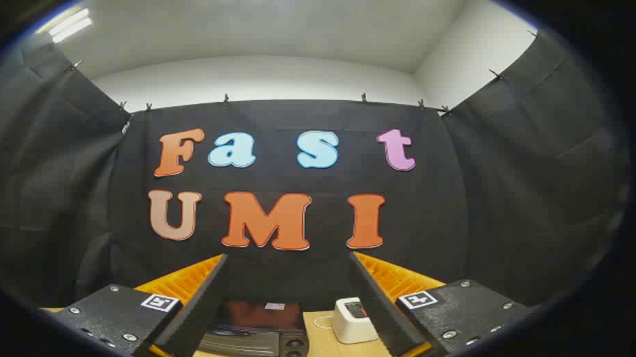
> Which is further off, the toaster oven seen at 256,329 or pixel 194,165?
pixel 194,165
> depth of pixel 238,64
182.6 centimeters
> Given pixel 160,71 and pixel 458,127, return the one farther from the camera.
pixel 160,71
